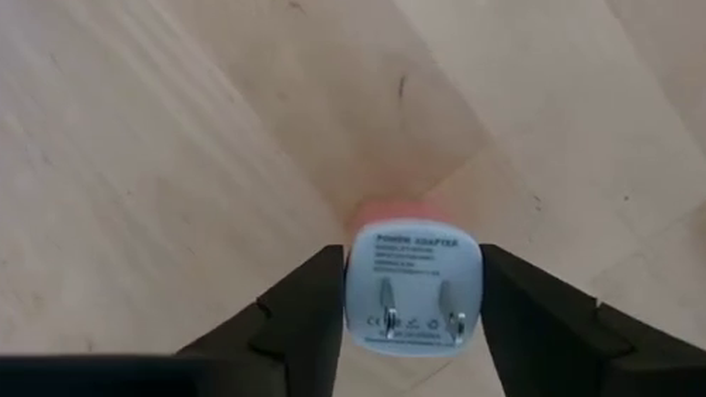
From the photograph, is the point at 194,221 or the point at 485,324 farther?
the point at 194,221

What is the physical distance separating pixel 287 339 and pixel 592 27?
4.57 inches

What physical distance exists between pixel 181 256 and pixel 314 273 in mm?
65

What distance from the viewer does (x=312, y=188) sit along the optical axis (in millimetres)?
132

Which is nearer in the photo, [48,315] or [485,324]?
[485,324]

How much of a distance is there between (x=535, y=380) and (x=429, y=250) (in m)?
0.031

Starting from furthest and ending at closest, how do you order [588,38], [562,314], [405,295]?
1. [588,38]
2. [405,295]
3. [562,314]

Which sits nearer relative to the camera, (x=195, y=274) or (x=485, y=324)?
(x=485, y=324)

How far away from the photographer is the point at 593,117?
0.126 metres

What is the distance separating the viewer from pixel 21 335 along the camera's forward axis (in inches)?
5.59

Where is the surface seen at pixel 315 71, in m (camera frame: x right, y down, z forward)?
(-0.010, -0.035, 0.126)

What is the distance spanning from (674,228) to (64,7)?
18.4 centimetres

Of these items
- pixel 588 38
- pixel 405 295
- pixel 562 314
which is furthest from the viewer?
pixel 588 38

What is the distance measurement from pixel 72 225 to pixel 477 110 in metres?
0.122

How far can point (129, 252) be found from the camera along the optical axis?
0.448 ft

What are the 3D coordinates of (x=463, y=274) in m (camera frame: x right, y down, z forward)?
(0.023, 0.016, 0.096)

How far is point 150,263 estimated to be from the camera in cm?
13.7

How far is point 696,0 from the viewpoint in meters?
0.120

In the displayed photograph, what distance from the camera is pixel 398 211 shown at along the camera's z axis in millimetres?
131

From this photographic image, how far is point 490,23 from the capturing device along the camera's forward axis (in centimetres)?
12.2

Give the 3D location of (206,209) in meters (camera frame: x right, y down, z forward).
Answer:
(-0.042, 0.003, 0.133)

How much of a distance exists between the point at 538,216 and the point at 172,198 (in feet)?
0.349

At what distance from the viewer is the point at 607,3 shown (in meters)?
0.121
